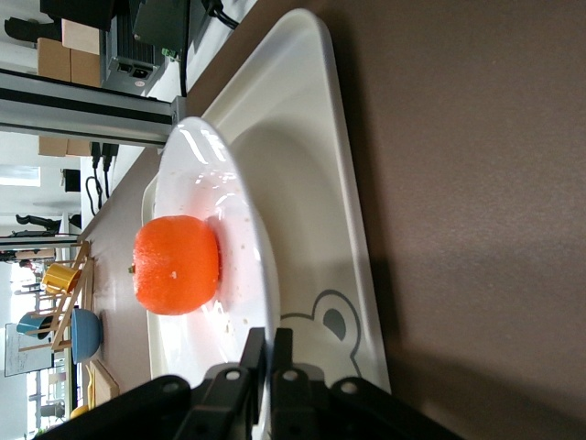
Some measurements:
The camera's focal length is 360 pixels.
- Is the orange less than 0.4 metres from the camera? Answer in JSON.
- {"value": true}
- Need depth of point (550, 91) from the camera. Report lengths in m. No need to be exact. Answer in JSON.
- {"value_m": 0.11}
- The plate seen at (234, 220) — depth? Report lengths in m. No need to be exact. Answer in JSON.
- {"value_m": 0.22}
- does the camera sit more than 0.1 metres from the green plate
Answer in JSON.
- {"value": null}
